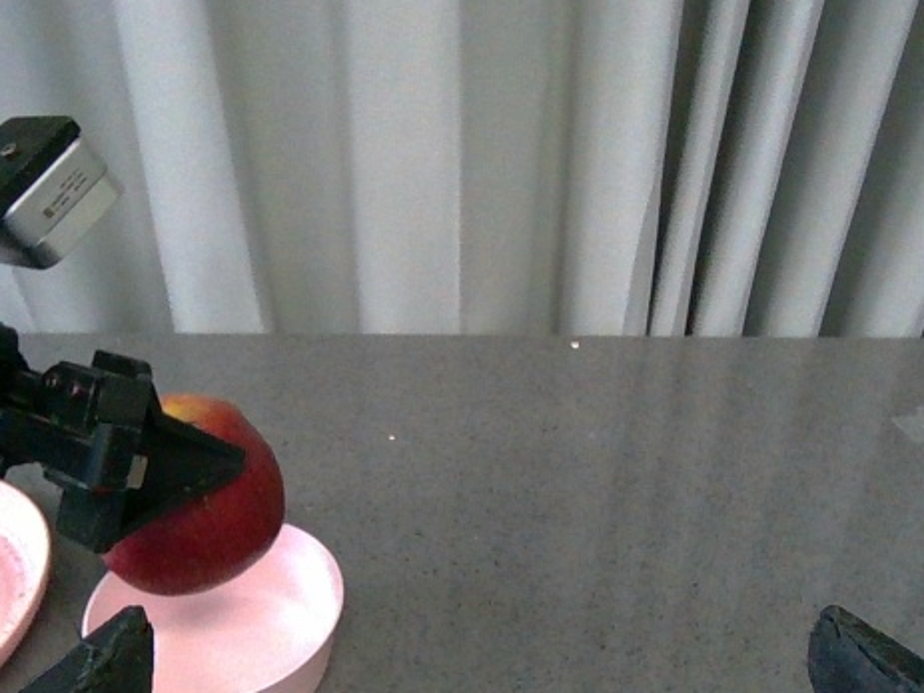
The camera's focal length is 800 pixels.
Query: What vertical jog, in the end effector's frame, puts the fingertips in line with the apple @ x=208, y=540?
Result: 12.2 cm down.
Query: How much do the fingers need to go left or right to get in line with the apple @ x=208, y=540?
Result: 9.2 cm left.
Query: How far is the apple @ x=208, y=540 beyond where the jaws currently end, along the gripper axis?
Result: About 18.3 cm.
